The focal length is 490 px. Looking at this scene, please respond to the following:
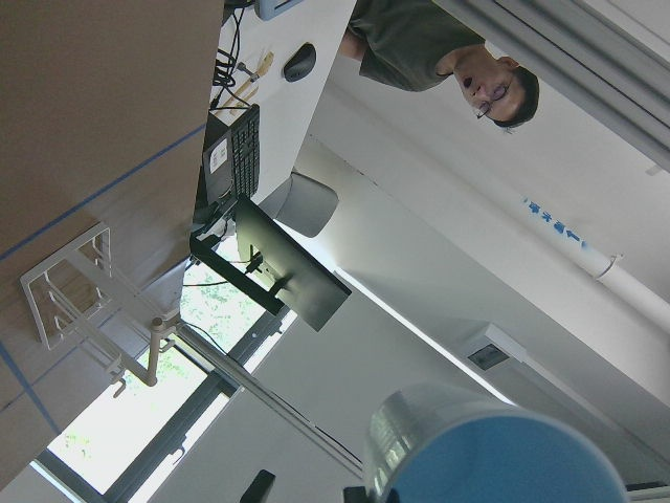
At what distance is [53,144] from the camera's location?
0.511 metres

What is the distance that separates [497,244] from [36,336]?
83.19 inches

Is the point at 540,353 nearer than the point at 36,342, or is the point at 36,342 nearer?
the point at 36,342

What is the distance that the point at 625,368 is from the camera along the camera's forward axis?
7.548 ft

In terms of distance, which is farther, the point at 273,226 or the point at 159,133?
the point at 273,226

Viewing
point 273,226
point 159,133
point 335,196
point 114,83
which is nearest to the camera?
point 114,83

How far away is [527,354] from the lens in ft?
8.437

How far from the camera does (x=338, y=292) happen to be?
1040mm

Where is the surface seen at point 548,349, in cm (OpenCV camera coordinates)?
(108.0, 48.3, 247.4)

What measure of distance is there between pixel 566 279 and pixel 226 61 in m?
2.115

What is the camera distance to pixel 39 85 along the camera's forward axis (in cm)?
44.6

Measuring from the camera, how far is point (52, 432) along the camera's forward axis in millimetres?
1115

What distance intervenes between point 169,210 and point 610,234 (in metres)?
2.537

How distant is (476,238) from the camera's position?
7.904 feet

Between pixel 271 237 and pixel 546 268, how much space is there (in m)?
1.828

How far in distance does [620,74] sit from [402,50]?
1290 millimetres

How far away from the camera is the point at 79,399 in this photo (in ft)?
3.681

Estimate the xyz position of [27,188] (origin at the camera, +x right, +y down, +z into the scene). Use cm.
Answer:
(-33.1, -7.1, 52.1)

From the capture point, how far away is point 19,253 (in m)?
0.582

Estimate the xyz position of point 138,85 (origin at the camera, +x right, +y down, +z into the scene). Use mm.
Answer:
(-229, -197, 566)

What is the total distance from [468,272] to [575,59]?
82.22 inches

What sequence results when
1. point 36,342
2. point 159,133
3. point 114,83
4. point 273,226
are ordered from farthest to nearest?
point 273,226, point 36,342, point 159,133, point 114,83

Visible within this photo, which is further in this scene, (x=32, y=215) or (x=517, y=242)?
(x=517, y=242)
